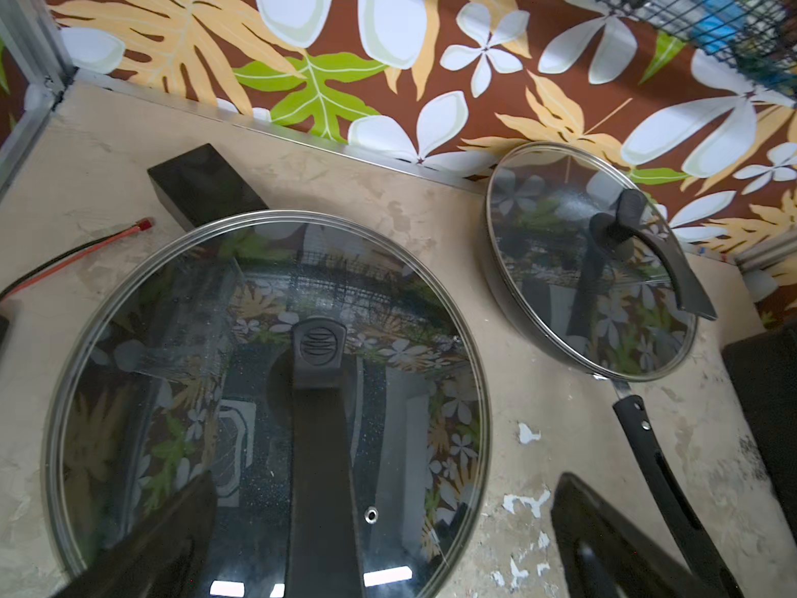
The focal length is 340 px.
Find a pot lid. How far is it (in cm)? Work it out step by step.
Pixel: (158, 435)
Edge pixels: (53, 409), (487, 413)
Apparent span = √((487 − 53)² + (413 − 409)²) = 434 px
True span ≈ 30.2 cm
Depth = focal length × true span ÷ apparent span = 340 × 30.2 ÷ 434 = 23.7 cm
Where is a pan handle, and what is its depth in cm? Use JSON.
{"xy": [700, 552], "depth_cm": 27.7}
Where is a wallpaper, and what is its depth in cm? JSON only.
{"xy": [434, 82], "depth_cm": 43.3}
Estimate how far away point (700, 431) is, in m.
0.482
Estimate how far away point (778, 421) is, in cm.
48.1
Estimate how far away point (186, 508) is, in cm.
8.1
